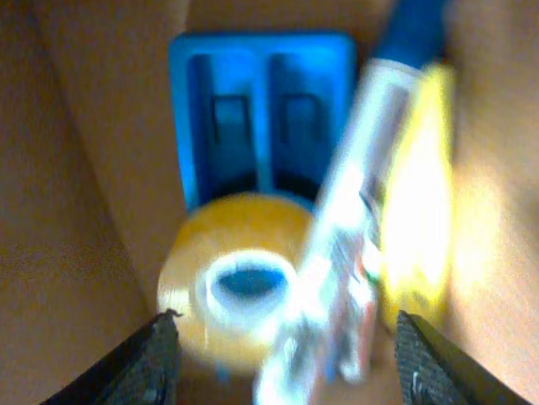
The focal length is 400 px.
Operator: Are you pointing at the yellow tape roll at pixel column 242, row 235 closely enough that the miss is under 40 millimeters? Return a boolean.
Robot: True
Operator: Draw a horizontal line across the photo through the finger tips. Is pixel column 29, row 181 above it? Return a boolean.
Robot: True.
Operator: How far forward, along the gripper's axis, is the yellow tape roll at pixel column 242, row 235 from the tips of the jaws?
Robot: Around 2.9 centimeters.
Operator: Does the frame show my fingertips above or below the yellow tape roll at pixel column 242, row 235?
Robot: Below.
